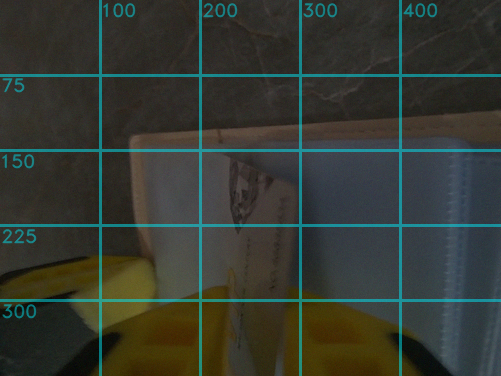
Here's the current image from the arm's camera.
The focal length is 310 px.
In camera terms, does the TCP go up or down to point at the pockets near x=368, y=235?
up
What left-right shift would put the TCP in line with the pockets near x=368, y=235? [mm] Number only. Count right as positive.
33
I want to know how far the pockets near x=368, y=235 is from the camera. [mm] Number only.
88
